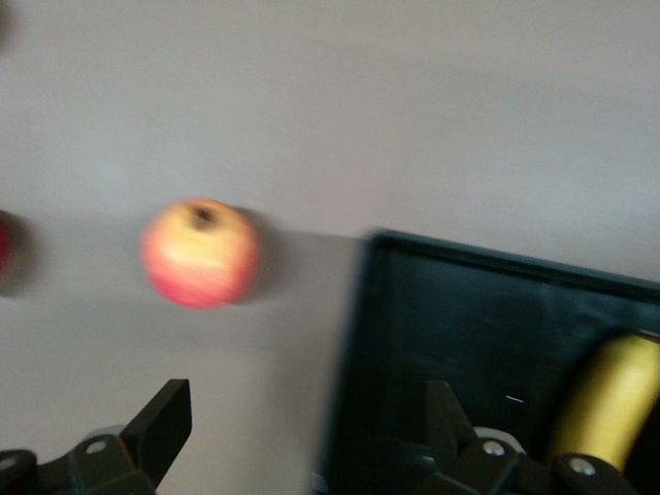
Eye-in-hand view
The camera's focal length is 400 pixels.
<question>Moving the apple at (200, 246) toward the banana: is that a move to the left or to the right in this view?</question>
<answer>right</answer>
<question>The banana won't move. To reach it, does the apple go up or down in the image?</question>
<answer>down</answer>
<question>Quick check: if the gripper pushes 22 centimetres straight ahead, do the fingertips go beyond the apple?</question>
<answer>Yes.</answer>
